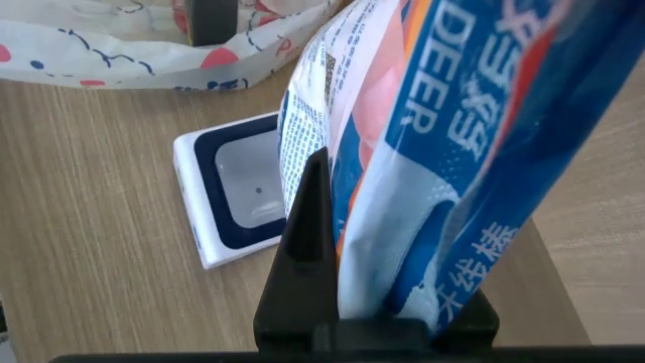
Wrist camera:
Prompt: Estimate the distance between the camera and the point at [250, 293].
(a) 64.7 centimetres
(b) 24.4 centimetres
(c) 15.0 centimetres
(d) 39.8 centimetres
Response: (b)

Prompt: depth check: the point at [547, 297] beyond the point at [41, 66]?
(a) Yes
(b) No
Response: (a)

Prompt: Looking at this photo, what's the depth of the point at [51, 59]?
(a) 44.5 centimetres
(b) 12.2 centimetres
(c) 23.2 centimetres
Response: (c)

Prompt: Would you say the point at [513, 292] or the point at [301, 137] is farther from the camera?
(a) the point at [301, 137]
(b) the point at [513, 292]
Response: (b)

